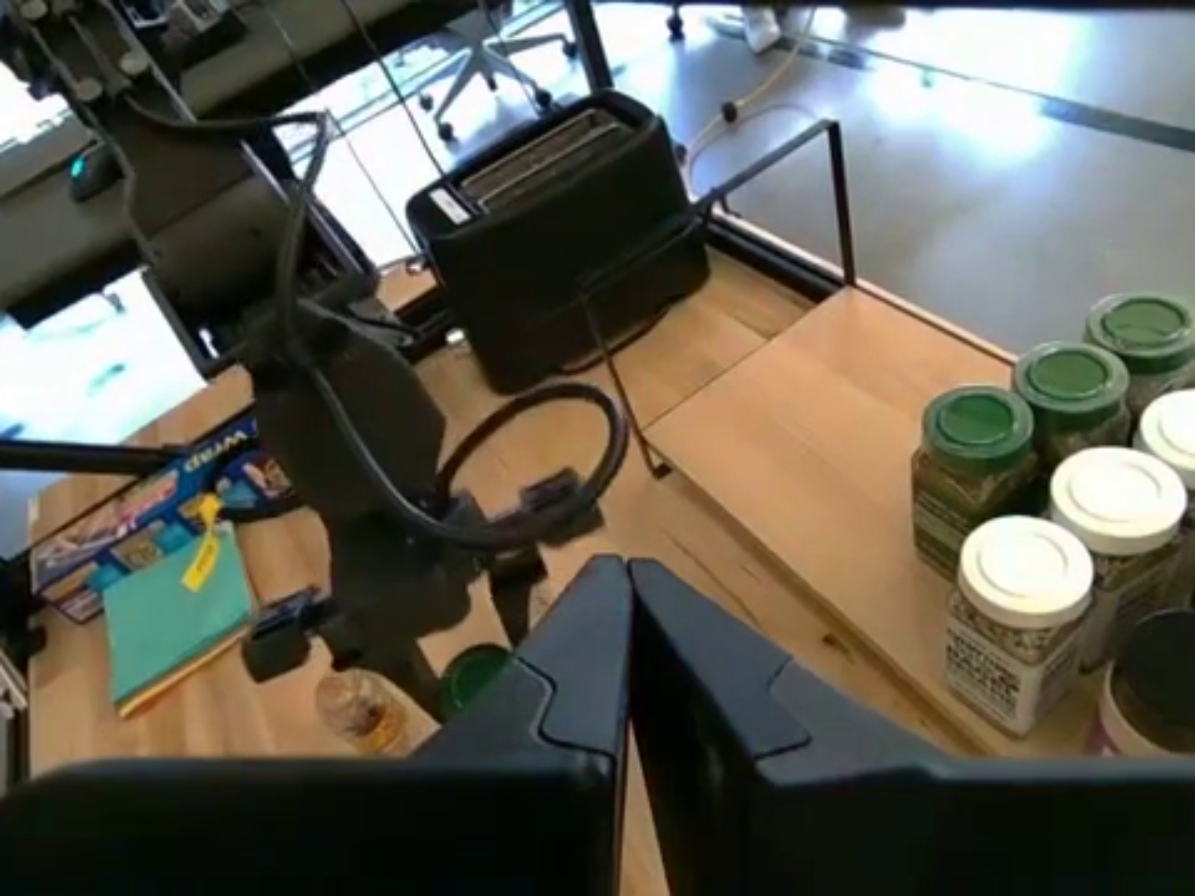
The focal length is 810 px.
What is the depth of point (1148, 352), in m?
0.35
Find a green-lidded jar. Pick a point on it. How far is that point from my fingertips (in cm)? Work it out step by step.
Where the fingertips would meet: pixel (628, 588), depth ≈ 10.9 cm
Green-lidded jar: pixel (1069, 374), depth ≈ 36.0 cm
Ahead = object depth − fingertip depth = 36.0 − 10.9 = 25.1 cm
Right of the fingertips ≈ 22.3 cm
Down from the fingertips ≈ -5.3 cm
Distance = √(ahead² + right² + down²) = √(25.1² + 22.3² + (-5.3)²) = 34.0 cm
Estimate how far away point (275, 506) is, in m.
0.72
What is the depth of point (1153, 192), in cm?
172.9
